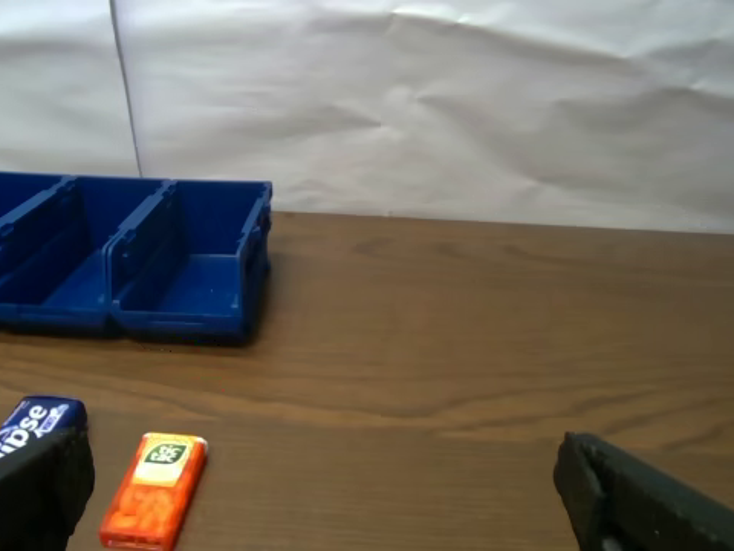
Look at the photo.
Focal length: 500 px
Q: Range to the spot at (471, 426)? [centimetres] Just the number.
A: 33.1
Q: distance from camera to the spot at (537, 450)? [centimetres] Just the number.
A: 31.8
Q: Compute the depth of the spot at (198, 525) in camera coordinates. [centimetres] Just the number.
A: 25.4
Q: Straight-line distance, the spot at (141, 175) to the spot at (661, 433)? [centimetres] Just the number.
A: 57.1
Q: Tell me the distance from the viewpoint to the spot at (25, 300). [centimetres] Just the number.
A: 38.8
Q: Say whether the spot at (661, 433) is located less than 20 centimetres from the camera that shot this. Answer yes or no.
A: No
